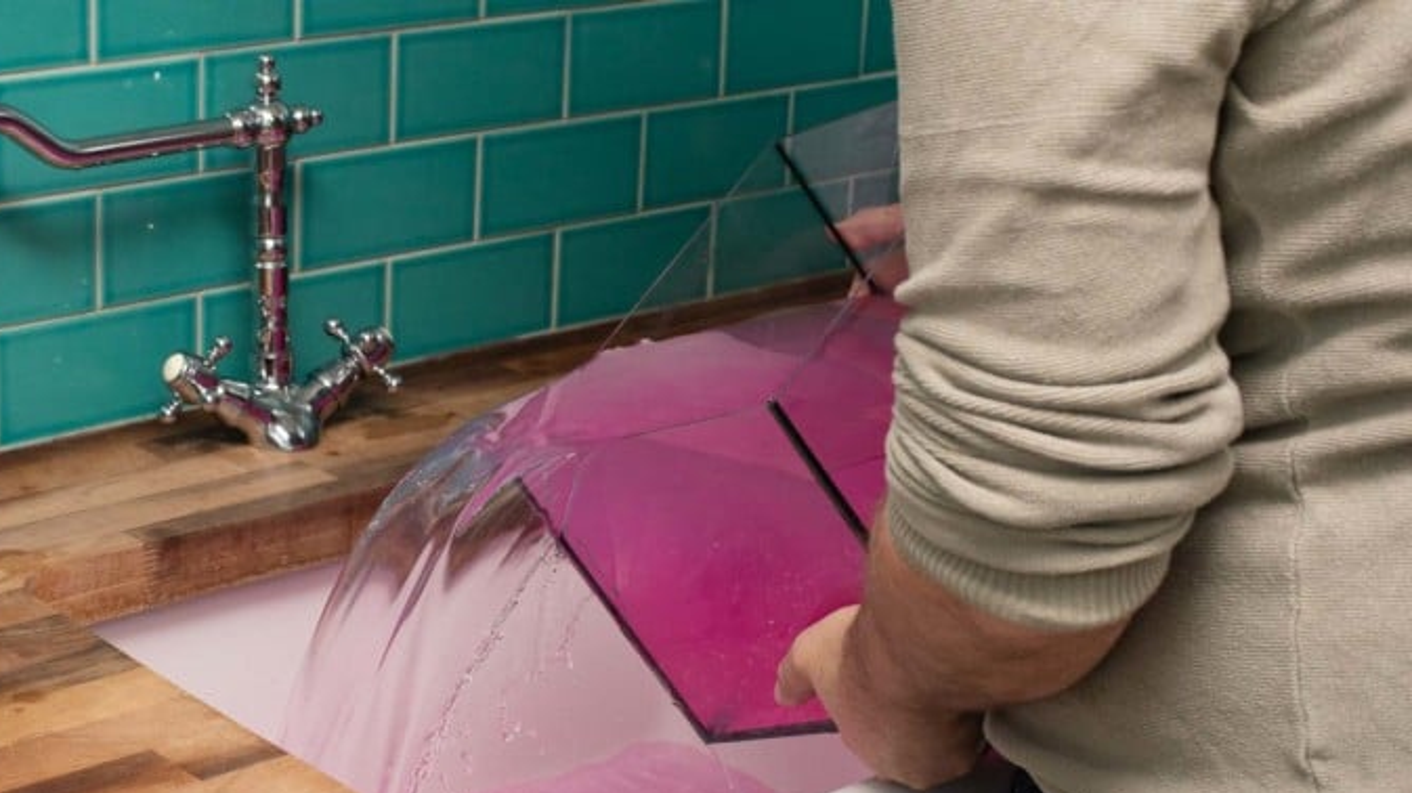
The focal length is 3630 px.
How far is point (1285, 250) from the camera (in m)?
1.746
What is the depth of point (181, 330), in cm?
267.4
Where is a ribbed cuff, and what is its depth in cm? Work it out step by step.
Location: (1029, 582)
Opposite edges: (894, 546), (1142, 605)
Size in the image = √((1142 - 894)² + (605 - 546)²) = 255 px
Physical size ≈ 12.6 cm
Distance = focal length × physical size / size in the image = 3630 × 12.6 / 255 = 179.4 cm
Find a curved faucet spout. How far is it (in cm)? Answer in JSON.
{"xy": [51, 152], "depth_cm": 246.4}
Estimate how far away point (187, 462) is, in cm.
262.2
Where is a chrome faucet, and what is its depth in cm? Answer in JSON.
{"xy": [273, 338], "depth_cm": 267.8}
